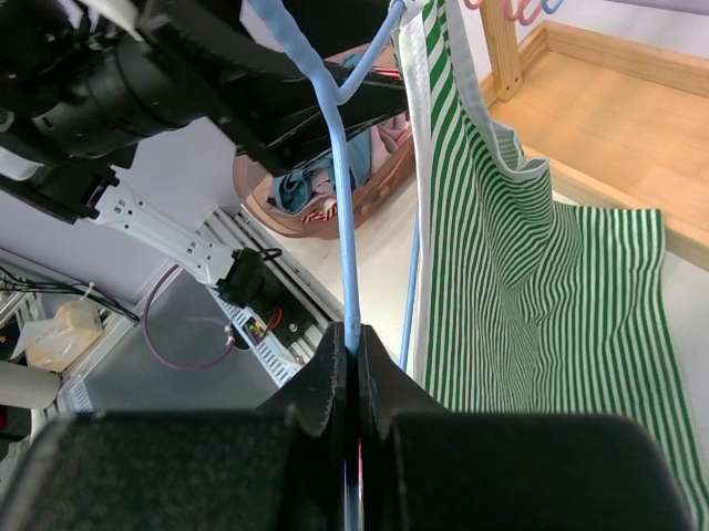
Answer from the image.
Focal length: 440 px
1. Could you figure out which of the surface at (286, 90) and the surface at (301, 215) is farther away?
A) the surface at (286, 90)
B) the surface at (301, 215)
B
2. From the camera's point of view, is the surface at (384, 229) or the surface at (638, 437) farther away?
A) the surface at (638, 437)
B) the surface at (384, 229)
B
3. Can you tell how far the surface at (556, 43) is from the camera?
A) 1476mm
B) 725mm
B
